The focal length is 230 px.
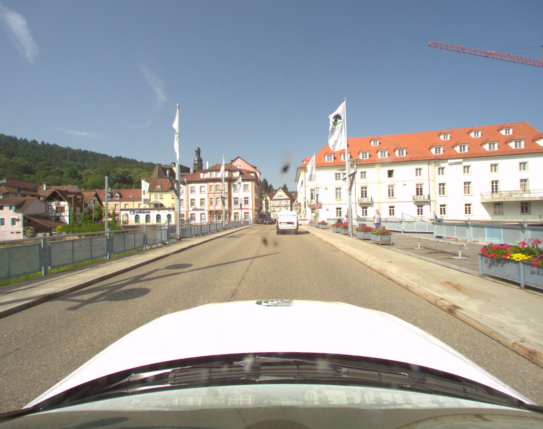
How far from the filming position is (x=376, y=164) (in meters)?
40.4

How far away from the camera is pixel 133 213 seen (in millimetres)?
54104

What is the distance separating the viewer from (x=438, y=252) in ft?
26.1

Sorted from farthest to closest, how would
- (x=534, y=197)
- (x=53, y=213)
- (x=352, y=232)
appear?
(x=53, y=213) > (x=534, y=197) > (x=352, y=232)

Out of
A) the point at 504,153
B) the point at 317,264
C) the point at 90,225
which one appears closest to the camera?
the point at 317,264

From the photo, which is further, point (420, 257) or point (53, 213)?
point (53, 213)

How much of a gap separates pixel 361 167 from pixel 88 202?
74.2 meters

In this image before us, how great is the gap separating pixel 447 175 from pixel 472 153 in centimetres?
517

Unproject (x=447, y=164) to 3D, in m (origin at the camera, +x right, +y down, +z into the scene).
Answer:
(29.53, -8.33, 38.44)

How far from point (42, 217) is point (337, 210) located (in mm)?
69918

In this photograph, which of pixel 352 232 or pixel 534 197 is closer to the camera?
pixel 352 232

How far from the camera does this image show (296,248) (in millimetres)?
10220

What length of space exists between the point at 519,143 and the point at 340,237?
44.7 metres

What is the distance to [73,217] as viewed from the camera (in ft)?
176

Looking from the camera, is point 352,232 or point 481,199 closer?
point 352,232

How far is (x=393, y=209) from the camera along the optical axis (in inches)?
1574

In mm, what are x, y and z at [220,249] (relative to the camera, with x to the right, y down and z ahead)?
(-2351, 1596, 10581)

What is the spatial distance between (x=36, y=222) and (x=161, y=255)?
66.1m

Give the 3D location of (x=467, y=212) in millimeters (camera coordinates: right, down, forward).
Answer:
(32170, -238, 37640)

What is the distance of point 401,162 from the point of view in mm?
39456

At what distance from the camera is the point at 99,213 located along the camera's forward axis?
63.6 metres

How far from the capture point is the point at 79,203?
62.7m

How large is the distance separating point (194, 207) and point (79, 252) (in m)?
48.9
